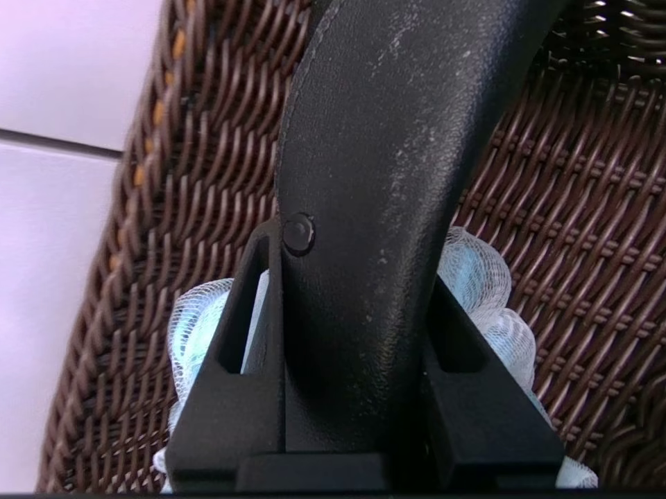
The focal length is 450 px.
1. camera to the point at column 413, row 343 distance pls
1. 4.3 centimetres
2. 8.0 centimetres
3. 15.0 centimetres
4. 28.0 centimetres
2
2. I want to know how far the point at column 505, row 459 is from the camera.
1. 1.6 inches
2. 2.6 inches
2
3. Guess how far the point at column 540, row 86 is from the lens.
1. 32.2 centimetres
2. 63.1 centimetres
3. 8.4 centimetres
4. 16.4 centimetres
4
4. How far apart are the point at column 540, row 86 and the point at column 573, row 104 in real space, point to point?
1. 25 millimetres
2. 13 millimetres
2
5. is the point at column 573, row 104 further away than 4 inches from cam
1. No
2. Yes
2
